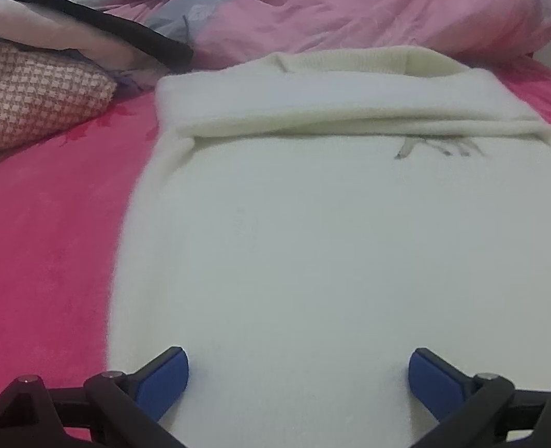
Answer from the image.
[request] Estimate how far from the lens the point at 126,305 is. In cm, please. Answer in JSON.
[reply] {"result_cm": 16.6}
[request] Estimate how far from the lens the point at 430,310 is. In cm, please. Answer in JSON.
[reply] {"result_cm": 16.8}
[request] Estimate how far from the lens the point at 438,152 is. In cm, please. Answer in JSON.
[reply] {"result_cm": 30.4}
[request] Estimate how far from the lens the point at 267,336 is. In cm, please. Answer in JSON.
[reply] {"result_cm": 15.8}
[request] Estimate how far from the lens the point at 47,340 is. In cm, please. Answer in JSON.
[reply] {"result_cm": 16.5}
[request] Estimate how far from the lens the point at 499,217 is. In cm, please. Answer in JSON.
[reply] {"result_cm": 22.9}
